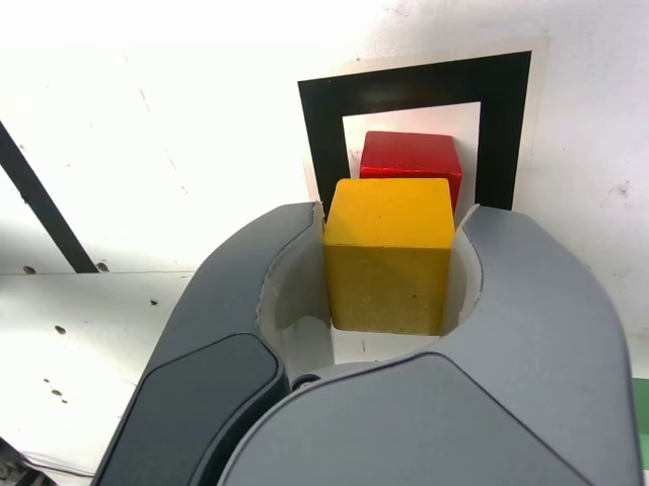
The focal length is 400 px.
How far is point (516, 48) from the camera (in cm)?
15.7
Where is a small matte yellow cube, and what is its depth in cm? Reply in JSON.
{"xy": [388, 232], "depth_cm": 11.4}
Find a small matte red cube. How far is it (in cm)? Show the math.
Location: (392, 154)
Opposite edges: (362, 155), (461, 175)
Size in the image = sqrt((461 - 362)**2 + (175 - 155)**2) = 101 px
True size ~ 4.0 cm
Distance = focal length * true size / size in the image = 400 * 4.0 / 101 = 15.8 cm
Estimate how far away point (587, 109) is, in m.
0.166
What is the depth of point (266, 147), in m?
0.201
